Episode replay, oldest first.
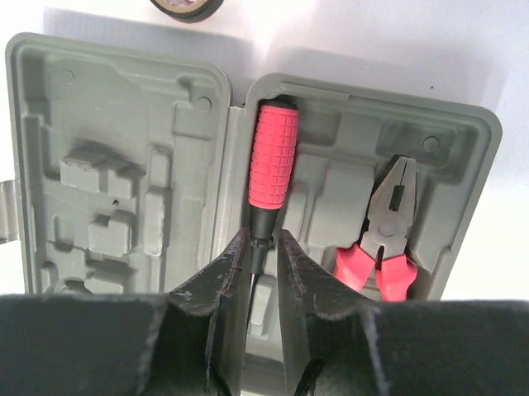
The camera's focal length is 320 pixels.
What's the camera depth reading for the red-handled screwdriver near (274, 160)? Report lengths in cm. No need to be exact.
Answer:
16 centimetres
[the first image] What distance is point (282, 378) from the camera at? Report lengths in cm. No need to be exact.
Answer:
22 centimetres
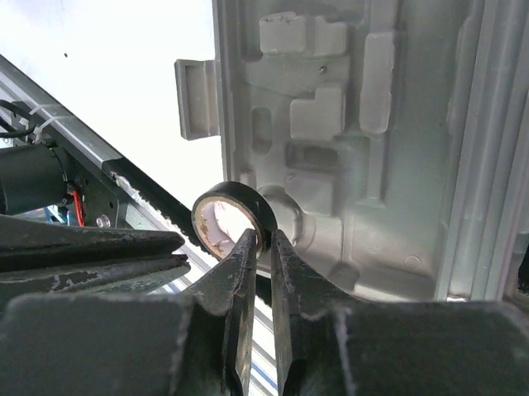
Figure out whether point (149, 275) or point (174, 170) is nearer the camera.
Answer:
point (149, 275)
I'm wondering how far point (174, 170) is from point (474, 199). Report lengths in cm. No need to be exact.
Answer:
20 centimetres
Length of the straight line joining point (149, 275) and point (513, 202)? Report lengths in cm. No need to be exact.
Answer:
13 centimetres
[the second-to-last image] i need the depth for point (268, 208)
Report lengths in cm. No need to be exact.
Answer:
17 centimetres
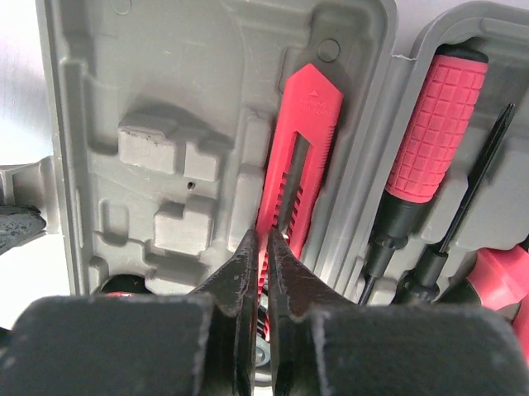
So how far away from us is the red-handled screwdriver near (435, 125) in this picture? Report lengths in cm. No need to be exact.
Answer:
11 centimetres
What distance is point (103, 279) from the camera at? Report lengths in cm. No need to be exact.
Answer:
17 centimetres
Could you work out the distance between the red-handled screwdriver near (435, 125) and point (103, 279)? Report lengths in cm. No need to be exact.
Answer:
18 centimetres
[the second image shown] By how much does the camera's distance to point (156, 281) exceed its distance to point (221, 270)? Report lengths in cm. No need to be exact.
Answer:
2 centimetres
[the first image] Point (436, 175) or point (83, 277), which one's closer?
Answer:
point (436, 175)
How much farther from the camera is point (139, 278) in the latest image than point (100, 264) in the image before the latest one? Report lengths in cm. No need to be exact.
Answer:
7 centimetres
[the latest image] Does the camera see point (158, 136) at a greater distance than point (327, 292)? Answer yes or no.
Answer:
yes
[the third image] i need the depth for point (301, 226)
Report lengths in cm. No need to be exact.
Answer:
14 centimetres
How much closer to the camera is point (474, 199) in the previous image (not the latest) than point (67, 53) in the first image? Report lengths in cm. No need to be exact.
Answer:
4 centimetres
